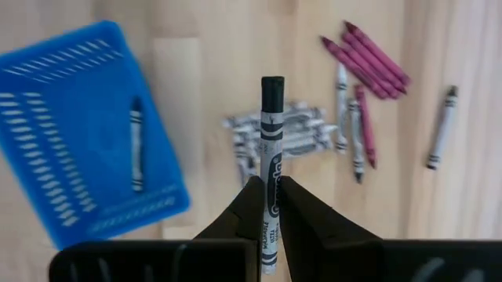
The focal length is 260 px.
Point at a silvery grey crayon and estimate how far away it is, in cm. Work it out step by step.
Position in the image: (450, 102)
Edge pixels: (432, 168), (456, 86)
Apparent size = sqrt((456 - 432)^2 + (168 - 86)^2) = 85 px
True size: about 9.1 cm
Distance from the camera = focal length * true size / apparent size = 260 * 9.1 / 85 = 27.8 cm
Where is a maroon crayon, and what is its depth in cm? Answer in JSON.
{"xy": [354, 30], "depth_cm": 24.5}
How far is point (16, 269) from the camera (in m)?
0.26
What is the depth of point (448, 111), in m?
0.27
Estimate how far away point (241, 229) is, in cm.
6.3
